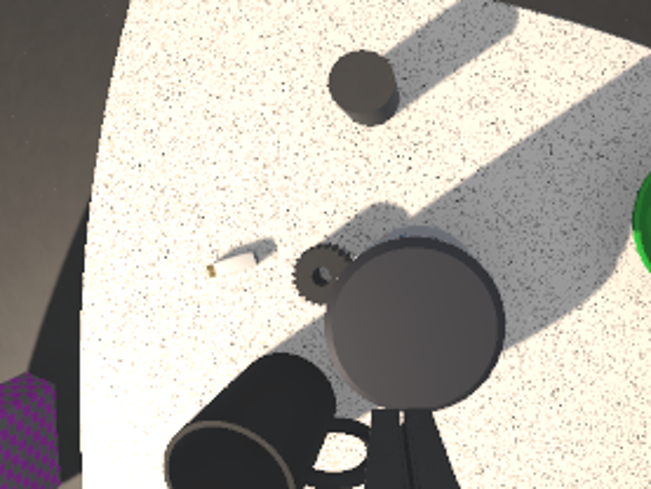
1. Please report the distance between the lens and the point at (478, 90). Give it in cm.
28.1 cm
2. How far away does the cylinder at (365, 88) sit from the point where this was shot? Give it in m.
0.250 m
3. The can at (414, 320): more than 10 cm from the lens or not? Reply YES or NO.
YES
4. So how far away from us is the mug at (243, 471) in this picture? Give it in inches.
11.0 in
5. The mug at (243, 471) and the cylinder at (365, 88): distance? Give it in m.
0.231 m
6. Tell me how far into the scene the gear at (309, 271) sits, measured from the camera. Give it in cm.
28.8 cm
